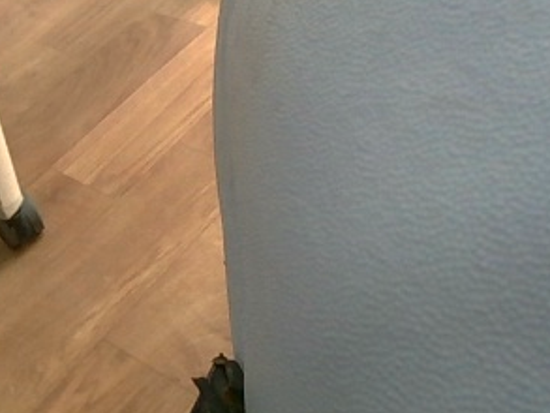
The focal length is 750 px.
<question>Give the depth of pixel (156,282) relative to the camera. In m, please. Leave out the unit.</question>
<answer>0.701</answer>
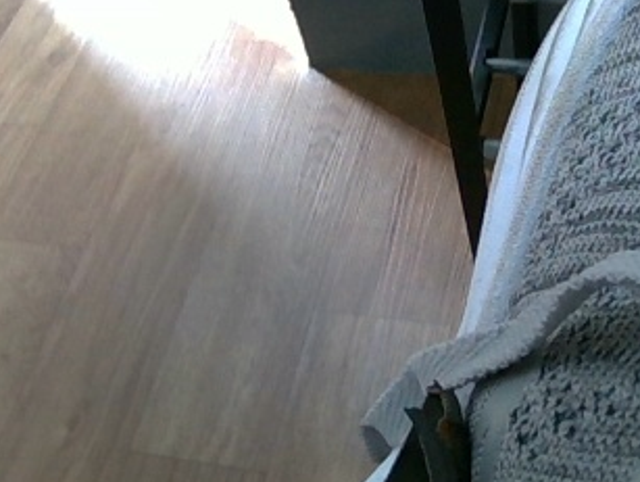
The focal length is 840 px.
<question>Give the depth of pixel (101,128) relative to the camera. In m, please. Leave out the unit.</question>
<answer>0.871</answer>
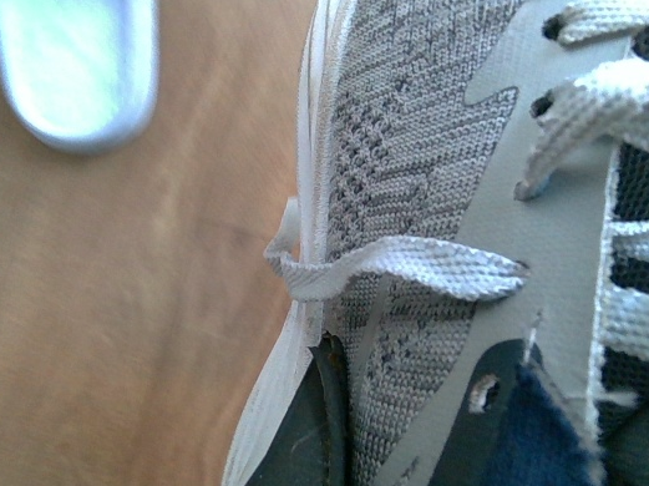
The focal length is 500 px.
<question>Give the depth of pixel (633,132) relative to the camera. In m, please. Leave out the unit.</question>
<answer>0.070</answer>
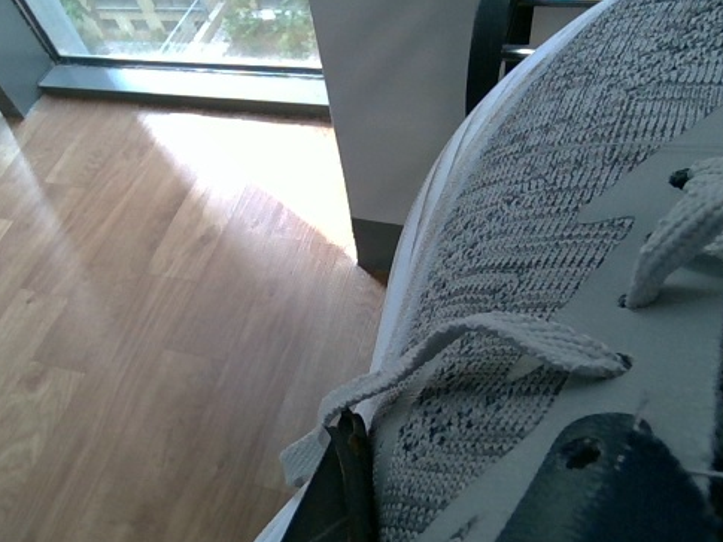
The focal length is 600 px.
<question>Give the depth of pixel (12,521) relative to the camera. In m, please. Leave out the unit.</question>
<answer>0.749</answer>
